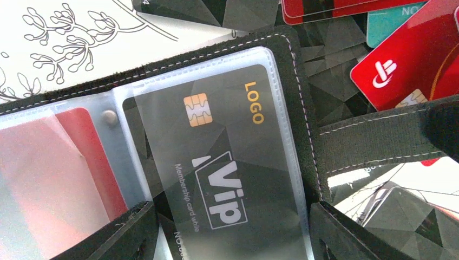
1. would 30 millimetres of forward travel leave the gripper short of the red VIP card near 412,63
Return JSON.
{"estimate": false}
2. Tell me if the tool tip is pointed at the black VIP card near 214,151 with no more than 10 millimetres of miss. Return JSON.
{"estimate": false}
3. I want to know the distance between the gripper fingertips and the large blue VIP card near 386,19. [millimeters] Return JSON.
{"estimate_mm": 94}
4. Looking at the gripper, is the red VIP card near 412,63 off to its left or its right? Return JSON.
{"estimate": "right"}
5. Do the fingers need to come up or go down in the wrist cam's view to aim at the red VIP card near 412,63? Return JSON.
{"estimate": "up"}
